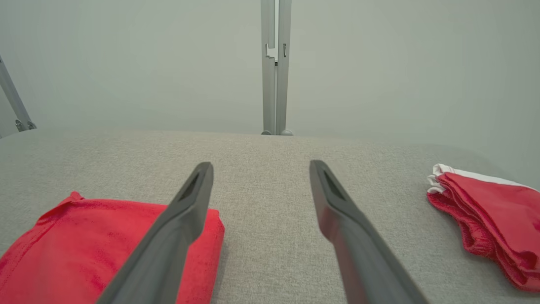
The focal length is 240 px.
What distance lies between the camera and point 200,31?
665 mm

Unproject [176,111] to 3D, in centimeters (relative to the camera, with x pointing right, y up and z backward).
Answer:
(-31.3, 13.5, -79.8)

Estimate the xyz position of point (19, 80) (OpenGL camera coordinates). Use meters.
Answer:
(-0.931, 0.264, -0.804)

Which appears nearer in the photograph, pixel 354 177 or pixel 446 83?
pixel 354 177

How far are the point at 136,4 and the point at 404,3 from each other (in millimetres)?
696

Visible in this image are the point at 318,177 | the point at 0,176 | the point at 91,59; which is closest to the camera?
the point at 318,177

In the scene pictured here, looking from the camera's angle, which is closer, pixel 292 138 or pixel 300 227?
pixel 300 227

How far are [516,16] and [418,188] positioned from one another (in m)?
0.546

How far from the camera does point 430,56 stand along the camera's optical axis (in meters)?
0.630

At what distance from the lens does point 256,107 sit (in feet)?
2.495

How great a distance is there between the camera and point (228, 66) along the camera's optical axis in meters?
0.707

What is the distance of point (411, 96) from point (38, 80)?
4.039 feet

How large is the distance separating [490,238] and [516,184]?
13.7 cm

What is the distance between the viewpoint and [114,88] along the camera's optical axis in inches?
30.78

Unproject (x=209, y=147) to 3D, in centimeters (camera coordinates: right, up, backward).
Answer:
(-10.9, 0.9, -43.5)

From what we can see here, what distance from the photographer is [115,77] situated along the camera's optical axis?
0.761 metres

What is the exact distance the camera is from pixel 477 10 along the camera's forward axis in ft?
1.853

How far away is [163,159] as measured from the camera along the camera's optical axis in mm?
394

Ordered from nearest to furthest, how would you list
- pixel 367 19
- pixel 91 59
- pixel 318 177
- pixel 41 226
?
pixel 318 177
pixel 41 226
pixel 367 19
pixel 91 59

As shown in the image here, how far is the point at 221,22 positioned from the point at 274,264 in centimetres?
63.0

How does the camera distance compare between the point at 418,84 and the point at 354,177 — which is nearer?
the point at 354,177

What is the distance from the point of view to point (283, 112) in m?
0.767

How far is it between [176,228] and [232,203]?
23.7cm
